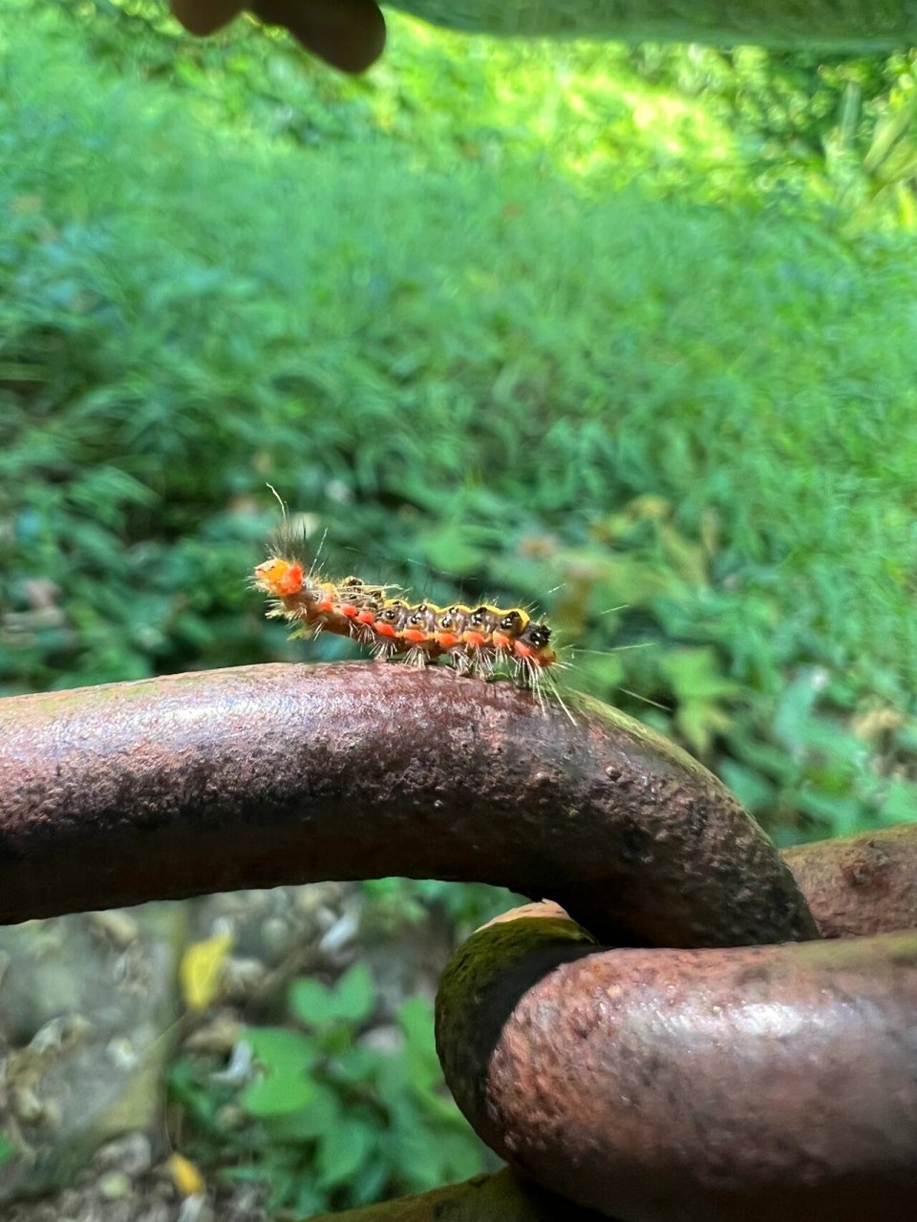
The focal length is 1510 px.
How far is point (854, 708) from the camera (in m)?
0.901
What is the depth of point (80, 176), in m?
1.057
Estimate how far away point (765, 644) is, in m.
0.913
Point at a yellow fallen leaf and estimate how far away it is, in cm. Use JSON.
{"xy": [203, 970], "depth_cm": 79.9}
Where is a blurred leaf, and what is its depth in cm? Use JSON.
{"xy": [280, 1072], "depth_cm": 72.8}
